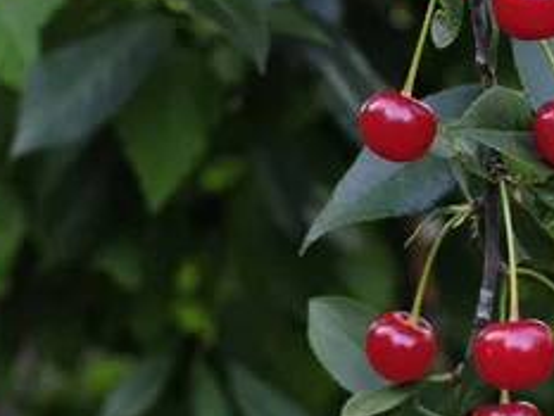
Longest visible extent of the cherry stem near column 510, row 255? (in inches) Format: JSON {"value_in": 1.2}
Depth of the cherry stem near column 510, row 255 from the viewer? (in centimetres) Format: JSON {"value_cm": 51.0}
